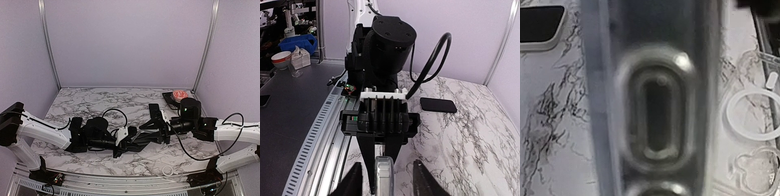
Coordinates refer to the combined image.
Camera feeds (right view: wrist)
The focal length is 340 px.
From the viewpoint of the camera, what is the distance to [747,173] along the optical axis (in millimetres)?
258

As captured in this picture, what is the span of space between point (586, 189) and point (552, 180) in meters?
0.03

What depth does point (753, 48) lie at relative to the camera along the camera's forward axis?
347 millimetres

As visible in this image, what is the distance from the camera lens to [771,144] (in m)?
0.27

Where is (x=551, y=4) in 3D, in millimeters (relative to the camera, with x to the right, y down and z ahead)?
(-133, -124, 432)

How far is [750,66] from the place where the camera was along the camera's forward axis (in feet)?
1.09

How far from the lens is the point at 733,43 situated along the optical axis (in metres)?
0.36

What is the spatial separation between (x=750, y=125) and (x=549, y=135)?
0.586ft

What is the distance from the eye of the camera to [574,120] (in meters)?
0.31

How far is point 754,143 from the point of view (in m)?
0.28

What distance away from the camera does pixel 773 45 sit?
34.9cm

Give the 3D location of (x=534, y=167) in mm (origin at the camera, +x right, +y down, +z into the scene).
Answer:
(-98, 60, 276)

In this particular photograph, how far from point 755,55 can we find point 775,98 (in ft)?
0.21

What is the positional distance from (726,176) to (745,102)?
0.256 feet

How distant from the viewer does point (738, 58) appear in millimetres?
340

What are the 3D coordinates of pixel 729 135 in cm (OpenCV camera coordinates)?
(6.7, 3.2, 28.3)
